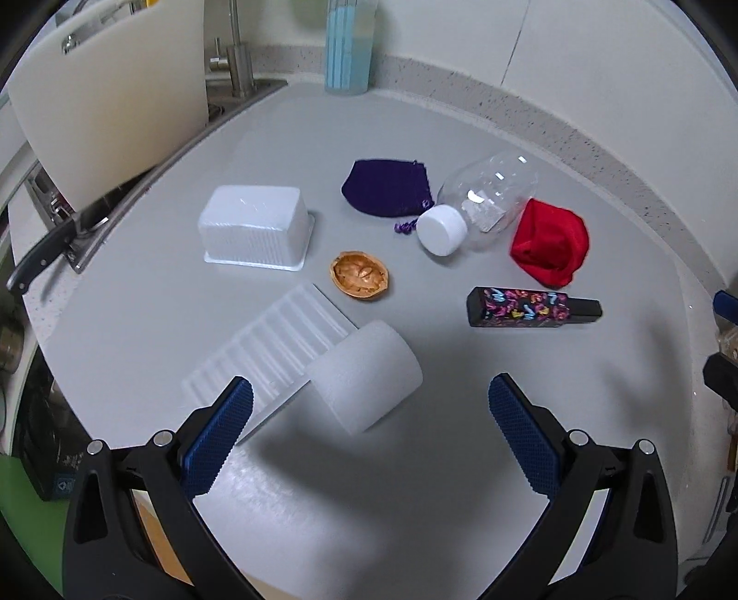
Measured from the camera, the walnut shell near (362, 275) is 18.4 cm away.
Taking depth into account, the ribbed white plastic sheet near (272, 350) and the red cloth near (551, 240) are 20.6 cm apart.
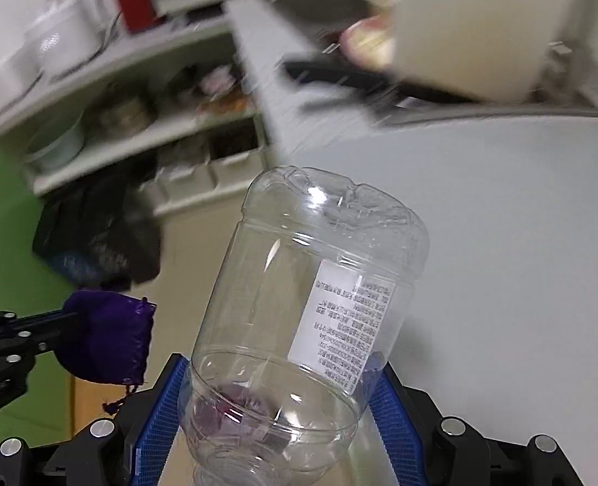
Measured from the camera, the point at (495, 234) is 20.9 cm away.
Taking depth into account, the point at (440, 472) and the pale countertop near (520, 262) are 18.3 cm apart.
